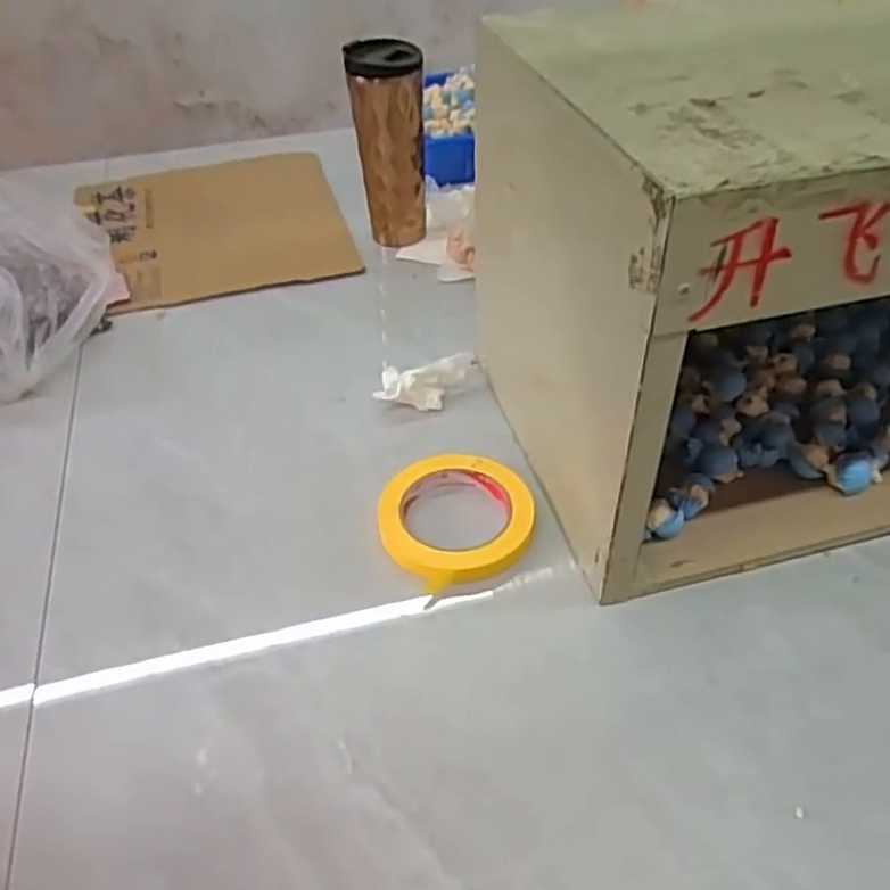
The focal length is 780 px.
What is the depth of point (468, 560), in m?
0.555
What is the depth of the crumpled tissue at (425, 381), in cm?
66.9
